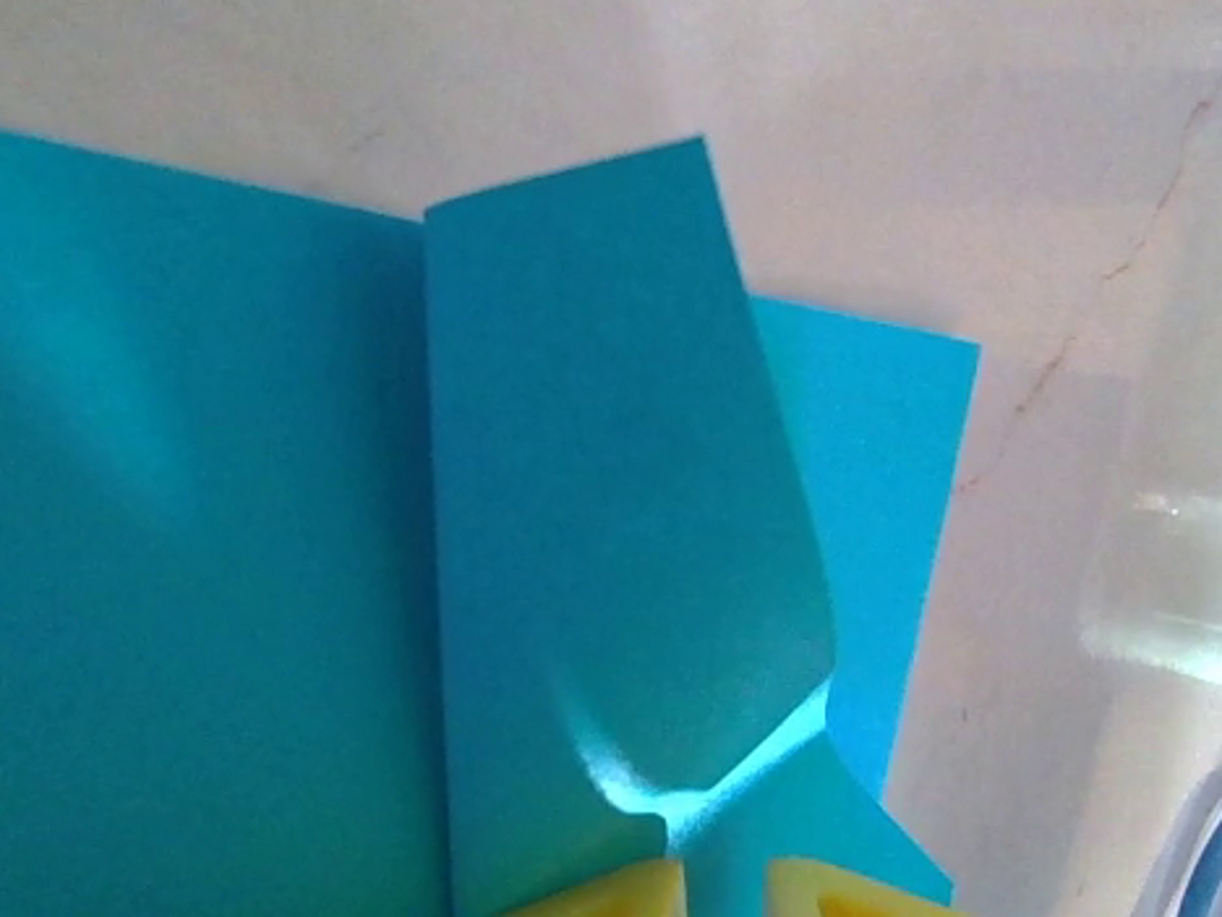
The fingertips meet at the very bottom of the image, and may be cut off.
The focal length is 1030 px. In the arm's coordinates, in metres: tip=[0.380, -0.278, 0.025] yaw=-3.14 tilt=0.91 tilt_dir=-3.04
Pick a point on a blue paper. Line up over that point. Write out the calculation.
Blue paper: pixel (186, 811)
Going straight down, the gripper lands at: (714, 909)
Gap right in the picture ≈ -0.039 m
Gap up in the picture ≈ 0.031 m
Picture right, in the arm's axes = (cos(yaw), sin(yaw)) = (cos(-3.14), sin(-3.14)) = (-1.000, -0.002)
Picture up, in the arm's axes = (-sin(yaw), cos(yaw)) = (0.002, -1.000)
Move = gap right * picture right + gap up * picture up = -0.039 * (-1.000, -0.002) + 0.031 * (0.002, -1.000) = (0.039, -0.031) m
New position = tip + move = (0.380, -0.278) + (0.039, -0.031) = (0.419, -0.309) m
Length of the move = sqrt(0.039^2 + (-0.031)^2) = 0.050 m
Lined up to begin with (within 0.02 m)? 0.050 >= 0.02, so no
